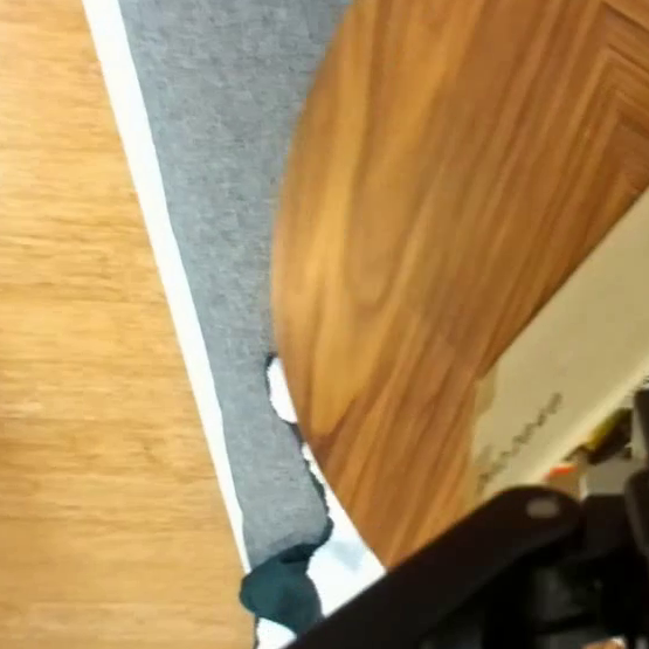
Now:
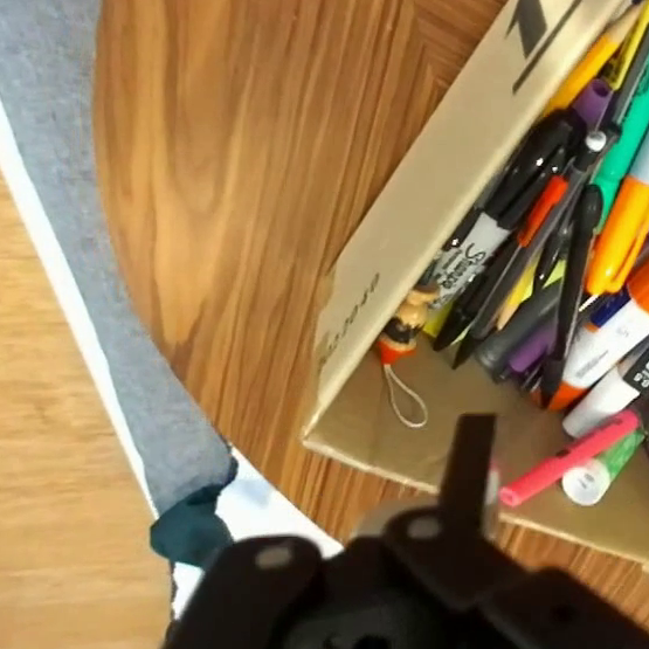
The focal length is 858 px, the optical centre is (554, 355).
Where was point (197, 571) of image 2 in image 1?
[281, 628]
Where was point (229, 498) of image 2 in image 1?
[322, 559]
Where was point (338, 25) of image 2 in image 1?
[535, 128]
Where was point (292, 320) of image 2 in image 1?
[444, 418]
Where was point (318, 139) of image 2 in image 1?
[498, 240]
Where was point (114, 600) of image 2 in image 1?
[192, 642]
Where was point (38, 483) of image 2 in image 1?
[136, 520]
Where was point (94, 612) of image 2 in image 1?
out of view
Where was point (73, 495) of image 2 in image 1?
[167, 534]
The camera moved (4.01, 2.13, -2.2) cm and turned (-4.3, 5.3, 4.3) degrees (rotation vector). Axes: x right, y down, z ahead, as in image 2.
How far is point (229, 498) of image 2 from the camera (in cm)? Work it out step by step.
In image 1: (322, 559)
Lens distortion: small
With the camera's turn undone = (322, 559) rotated by (4.3, -5.3, -4.3) degrees = (253, 517)
Disparity in x = 253 − 229 = 24 px
Pixels from centre = 253 − 554 = -301 px
Depth = (focal length × move right − pixels from centre × move ahead) / disparity = (858 × 4.01 − (-301) × (-2.2)) / 24 = (3440.58 − 662.2) / 24 = 2778.38 / 24 = 115.8 cm
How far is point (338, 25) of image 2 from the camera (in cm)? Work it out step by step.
In image 1: (535, 128)
Lens distortion: small
With the camera's turn undone = (535, 128) rotated by (4.3, -5.3, -4.3) degrees = (434, 61)
Disparity in x = 434 − 338 = 96 px
Pixels from centre = 434 − 554 = -120 px
Depth = (focal length × move right − pixels from centre × move ahead) / disparity = (858 × 4.01 − (-120) × (-2.2)) / 96 = (3440.58 − 264) / 96 = 3176.58 / 96 = 33.1 cm
